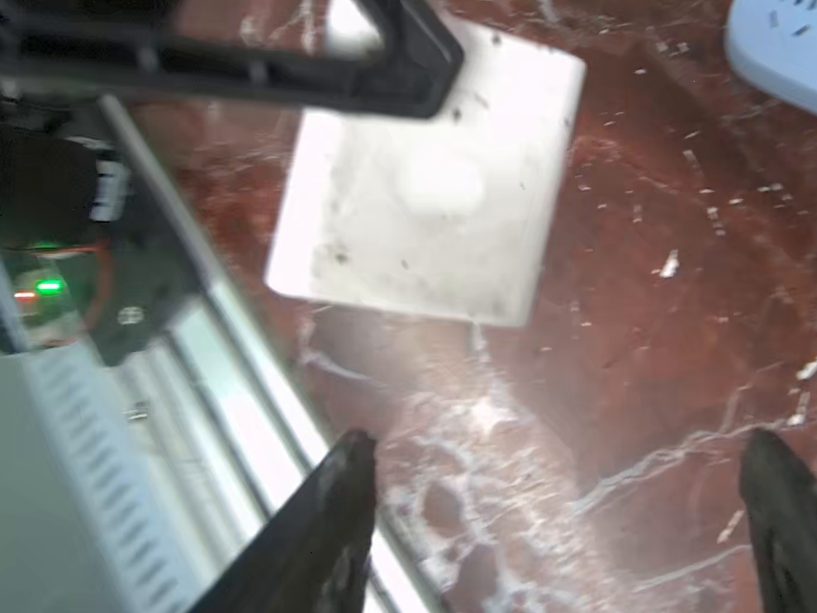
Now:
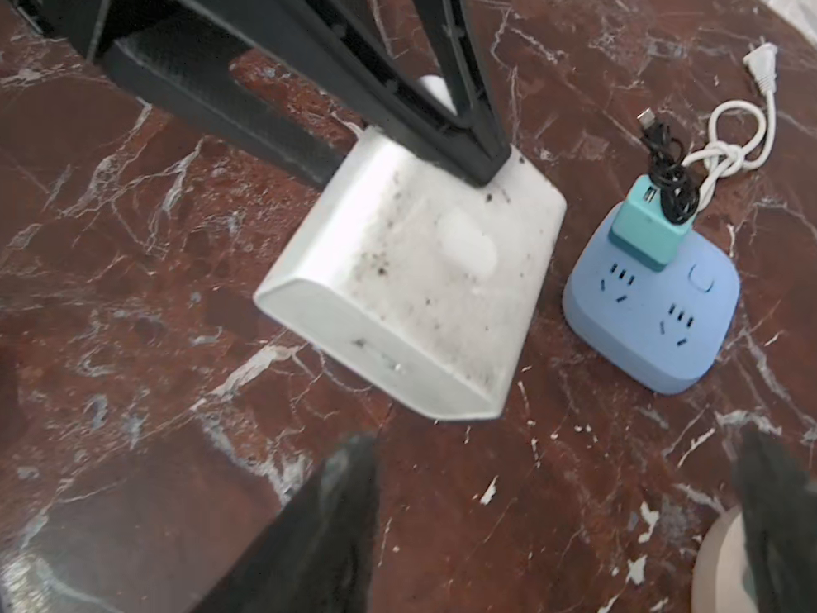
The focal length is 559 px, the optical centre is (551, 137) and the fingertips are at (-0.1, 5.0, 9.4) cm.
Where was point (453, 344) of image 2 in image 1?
[446, 292]
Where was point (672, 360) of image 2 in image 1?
out of view
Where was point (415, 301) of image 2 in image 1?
[389, 270]
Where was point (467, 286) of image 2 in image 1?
[450, 228]
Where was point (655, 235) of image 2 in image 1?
out of view
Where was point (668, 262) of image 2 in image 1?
out of view
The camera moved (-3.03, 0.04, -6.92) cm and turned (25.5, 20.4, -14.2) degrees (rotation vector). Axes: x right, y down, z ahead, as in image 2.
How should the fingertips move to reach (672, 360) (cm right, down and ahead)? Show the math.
In image 1: out of view, so can't triangulate
Depth by eye ≈ 32.6 cm
Right of the camera ≈ 7.1 cm
Down from the camera ≈ 12.2 cm
From the fingertips = (right, down, depth) - fingertips = (7.1, 12.2, 32.6) - (-0.1, 5.0, 9.4) = (7.2, 7.2, 23.2) cm
Between the fingers? no
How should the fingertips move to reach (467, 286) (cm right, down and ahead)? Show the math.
In image 1: (450, 228)
Lens distortion: small
Without the rotation = (450, 228) rotated by (-25.5, -20.4, 14.2) degrees = (102, 496)
Shift in x = 102 - 467 = -365 px
Pixels from centre = 102 - 551 = -449 px
Depth = (focal length · move right - pixels from centre · move ahead) / shift = (559 · (-3.03) - (-449) · (-6.92)) / (-365) = (-1693.77 - 3107.08) / (-365) = -4800.85 / (-365) = 13.2 cm
Right of the camera ≈ -2.0 cm
Down from the camera ≈ 3.3 cm
From the fingertips = (right, down, depth) - fingertips = (-2.0, 3.3, 13.2) - (-0.1, 5.0, 9.4) = (-1.9, -1.7, 3.8) cm
Between the fingers? no
